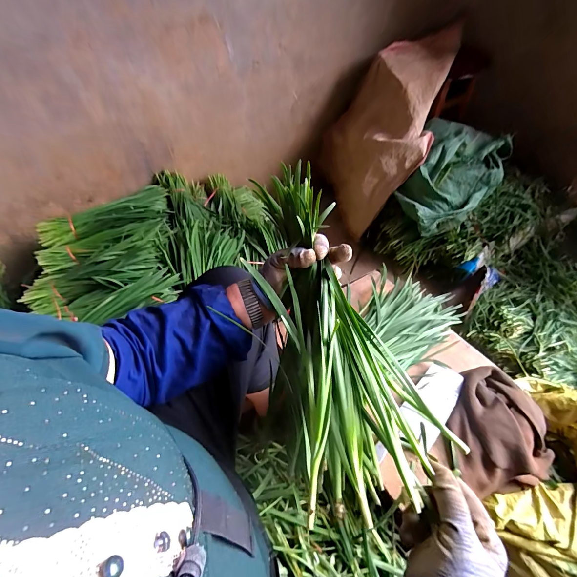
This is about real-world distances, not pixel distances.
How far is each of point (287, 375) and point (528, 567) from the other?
1.672 ft

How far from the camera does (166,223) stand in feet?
3.396

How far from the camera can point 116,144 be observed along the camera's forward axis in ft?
3.470

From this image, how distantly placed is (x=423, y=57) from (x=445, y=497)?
1411 millimetres

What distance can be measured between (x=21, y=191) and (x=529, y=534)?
5.310ft

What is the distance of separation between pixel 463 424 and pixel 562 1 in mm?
1615

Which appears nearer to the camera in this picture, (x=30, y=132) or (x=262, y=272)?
(x=262, y=272)

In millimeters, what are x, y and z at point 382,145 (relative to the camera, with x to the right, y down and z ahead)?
(331, -502, 1055)

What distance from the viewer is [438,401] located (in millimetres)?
572

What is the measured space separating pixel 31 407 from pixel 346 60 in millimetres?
1489

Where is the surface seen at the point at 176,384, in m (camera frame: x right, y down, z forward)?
(-0.145, 0.125, 0.391)

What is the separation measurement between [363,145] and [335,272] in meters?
0.951

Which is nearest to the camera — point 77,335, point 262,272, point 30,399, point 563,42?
point 30,399

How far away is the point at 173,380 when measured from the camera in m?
0.386

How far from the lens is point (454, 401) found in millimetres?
573

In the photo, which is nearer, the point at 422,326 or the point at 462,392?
the point at 462,392

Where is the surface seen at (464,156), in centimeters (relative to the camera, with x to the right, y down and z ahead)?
(60.9, -45.7, 103.8)

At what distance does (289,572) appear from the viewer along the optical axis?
470 millimetres

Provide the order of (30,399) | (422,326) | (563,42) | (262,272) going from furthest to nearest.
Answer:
(563,42), (422,326), (262,272), (30,399)

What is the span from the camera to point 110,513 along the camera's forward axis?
0.616 ft

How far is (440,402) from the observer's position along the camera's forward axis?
0.570 m

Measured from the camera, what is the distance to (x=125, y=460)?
0.710 feet

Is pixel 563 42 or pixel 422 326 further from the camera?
pixel 563 42
